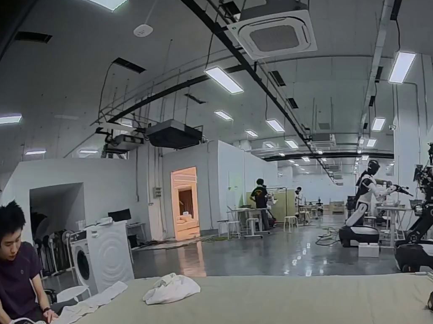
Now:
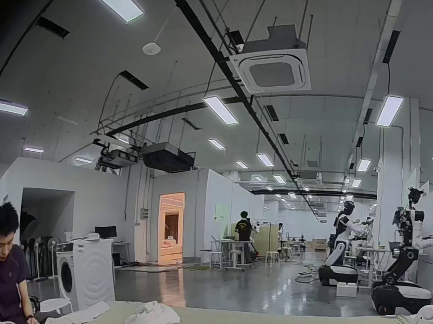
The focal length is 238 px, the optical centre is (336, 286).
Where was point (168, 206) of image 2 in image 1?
[180, 182]
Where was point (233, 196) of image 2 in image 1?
[246, 165]
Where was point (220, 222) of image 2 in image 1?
[234, 192]
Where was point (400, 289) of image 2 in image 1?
[425, 247]
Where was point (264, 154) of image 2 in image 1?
[274, 120]
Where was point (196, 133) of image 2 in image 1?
[200, 107]
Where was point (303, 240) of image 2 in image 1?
[320, 204]
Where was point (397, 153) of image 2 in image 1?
[412, 110]
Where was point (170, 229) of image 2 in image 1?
[185, 205]
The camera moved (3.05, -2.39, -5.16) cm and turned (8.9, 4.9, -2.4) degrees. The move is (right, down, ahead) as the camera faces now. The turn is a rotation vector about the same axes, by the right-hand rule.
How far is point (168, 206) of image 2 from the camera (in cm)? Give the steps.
In image 1: (180, 182)
Lens distortion: too large to triangulate
Depth ≈ 611.0 cm
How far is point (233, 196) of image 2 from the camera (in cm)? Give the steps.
In image 1: (246, 165)
Lens distortion: too large to triangulate
Depth ≈ 676.8 cm
